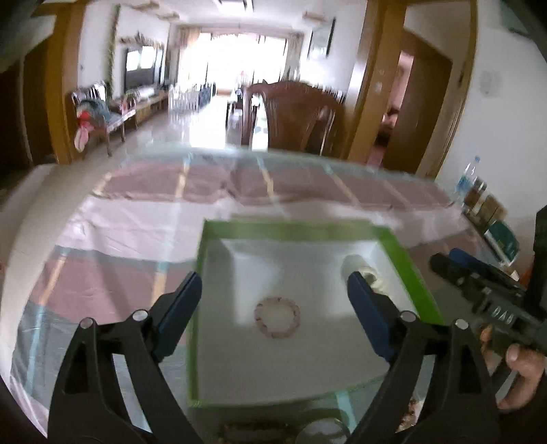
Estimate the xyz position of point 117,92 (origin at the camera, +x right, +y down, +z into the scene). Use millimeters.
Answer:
(-2709, -2153, 2385)

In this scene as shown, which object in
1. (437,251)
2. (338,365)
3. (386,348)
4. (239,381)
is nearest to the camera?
(386,348)

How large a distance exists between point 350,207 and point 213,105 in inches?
199.40

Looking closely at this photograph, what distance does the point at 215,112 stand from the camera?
392.9 centimetres

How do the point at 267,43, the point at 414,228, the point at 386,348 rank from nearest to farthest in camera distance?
the point at 386,348
the point at 414,228
the point at 267,43

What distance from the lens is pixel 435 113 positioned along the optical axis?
199.6 centimetres

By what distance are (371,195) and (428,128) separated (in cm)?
278.3

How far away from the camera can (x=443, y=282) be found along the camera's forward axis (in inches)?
12.19

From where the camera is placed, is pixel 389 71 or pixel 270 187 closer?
pixel 270 187

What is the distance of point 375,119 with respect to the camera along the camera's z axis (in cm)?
186.6

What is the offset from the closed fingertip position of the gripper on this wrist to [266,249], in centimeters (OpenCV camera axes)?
(-1.0, 0.9, 14.8)

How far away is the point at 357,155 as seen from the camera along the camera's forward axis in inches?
84.12

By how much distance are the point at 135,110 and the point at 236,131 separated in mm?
1799

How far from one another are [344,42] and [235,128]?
2.256m

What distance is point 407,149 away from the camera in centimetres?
259.8

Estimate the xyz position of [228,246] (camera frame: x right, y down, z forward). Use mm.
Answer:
(-60, 38, 268)

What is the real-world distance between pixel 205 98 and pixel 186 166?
4677 mm

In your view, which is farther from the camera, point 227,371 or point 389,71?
point 389,71

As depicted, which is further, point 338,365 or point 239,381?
point 338,365

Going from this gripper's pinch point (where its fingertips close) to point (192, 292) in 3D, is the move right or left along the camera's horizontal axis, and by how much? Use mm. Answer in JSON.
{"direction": "left", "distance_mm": 41}

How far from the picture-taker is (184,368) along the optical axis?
0.535ft

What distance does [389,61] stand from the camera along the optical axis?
56.87 inches

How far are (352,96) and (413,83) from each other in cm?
148.3

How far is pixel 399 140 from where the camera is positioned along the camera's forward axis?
270.9cm

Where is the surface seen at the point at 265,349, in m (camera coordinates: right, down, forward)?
(-0.009, 0.147, 0.199)

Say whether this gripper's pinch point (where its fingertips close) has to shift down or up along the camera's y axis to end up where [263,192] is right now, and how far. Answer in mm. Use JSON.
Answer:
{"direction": "up", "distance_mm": 85}

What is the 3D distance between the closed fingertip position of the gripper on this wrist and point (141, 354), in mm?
94
